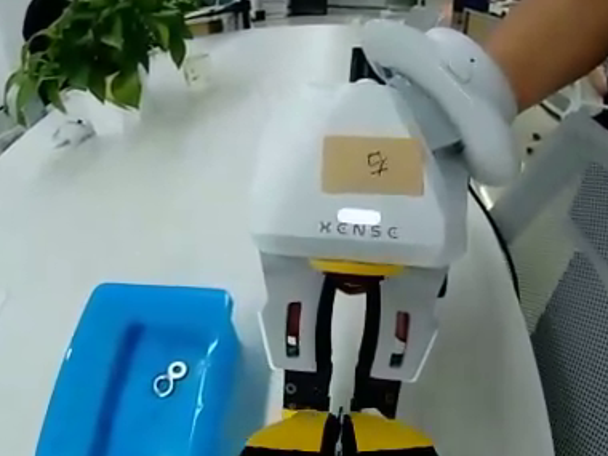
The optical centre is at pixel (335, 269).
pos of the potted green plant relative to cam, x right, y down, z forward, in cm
(-38.1, -33.3, 35.6)
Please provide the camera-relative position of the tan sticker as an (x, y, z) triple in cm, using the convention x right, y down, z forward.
(0.6, -2.4, 8.2)
